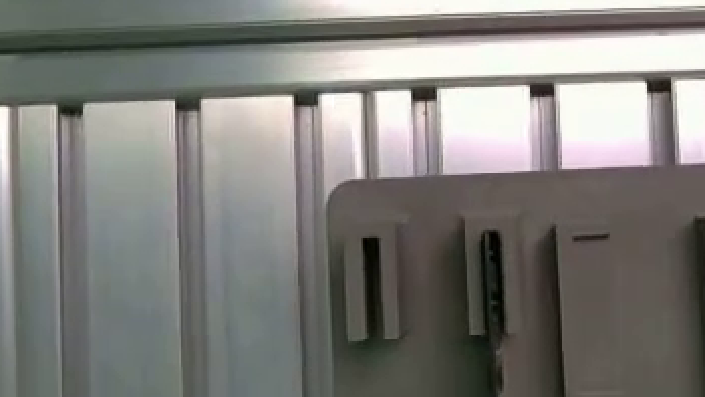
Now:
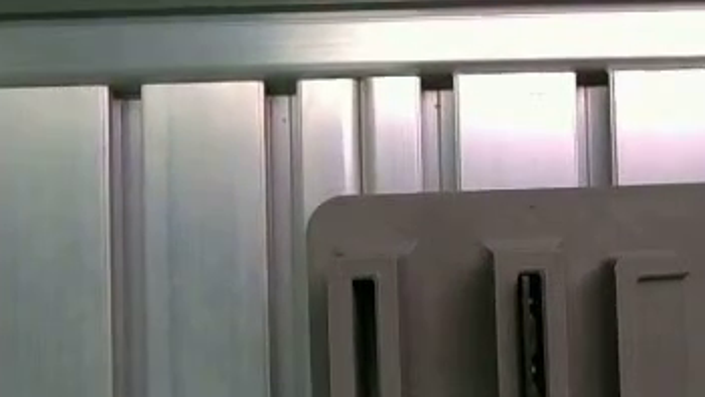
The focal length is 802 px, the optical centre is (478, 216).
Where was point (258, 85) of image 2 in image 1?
[290, 98]
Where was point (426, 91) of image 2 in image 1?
[416, 101]
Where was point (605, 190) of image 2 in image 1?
[552, 173]
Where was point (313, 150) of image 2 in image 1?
[331, 146]
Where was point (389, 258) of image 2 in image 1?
[389, 226]
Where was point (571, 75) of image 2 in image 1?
[526, 87]
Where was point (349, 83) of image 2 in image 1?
[358, 96]
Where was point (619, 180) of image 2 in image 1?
[562, 165]
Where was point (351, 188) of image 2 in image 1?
[360, 174]
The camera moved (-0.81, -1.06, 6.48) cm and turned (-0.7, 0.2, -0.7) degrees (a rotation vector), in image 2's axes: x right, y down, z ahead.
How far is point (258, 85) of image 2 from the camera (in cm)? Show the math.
Match in image 1: (290, 98)
Lens distortion: small
Without the rotation = (290, 98) rotated by (0.7, -0.2, 0.7) degrees = (288, 86)
Disparity in x = 288 - 258 = 30 px
Pixels from centre = 288 - 478 = -190 px
Depth = (focal length * move right - pixels from centre * move ahead) / disparity = (802 * (-0.81) - (-190) * 6.48) / 30 = (-649.62 - (-1231.2)) / 30 = 581.58 / 30 = 19.4 cm
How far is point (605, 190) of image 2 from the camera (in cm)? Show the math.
Match in image 1: (552, 173)
Lens distortion: small
Without the rotation = (552, 173) rotated by (0.7, -0.2, 0.7) degrees = (550, 164)
Disparity in x = 550 - 605 = -55 px
Pixels from centre = 550 - 478 = 72 px
Depth = (focal length * move right - pixels from centre * move ahead) / disparity = (802 * (-0.81) - 72 * 6.48) / (-55) = (-649.62 - 466.56) / (-55) = -1116.18 / (-55) = 20.3 cm
